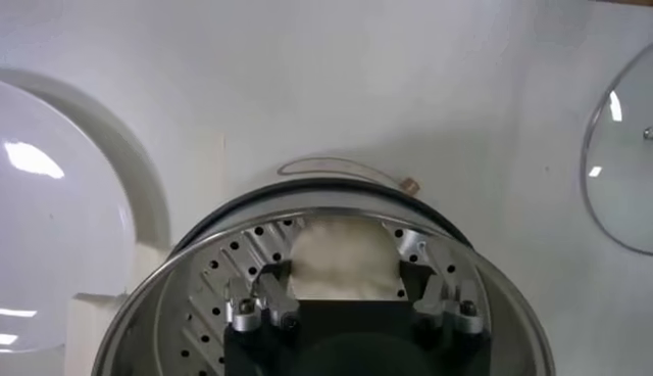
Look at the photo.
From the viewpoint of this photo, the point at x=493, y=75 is 15 inches away.
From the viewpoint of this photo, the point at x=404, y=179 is 16 inches away.
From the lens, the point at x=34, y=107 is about 13 inches away.
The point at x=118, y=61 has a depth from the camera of 14 inches.
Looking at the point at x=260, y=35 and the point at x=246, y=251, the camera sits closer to the point at x=246, y=251.
